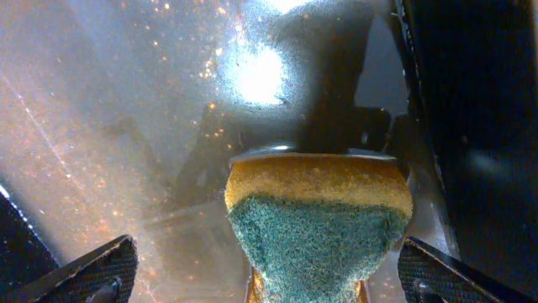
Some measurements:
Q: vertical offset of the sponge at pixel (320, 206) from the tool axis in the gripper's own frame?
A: In the wrist camera image, the vertical offset of the sponge from the gripper's pointing line is 1.0 in up.
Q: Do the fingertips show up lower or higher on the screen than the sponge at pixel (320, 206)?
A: In the photo, the fingertips appear lower than the sponge at pixel (320, 206).
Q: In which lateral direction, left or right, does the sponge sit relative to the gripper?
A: In the photo, the sponge is found to the right of the gripper.
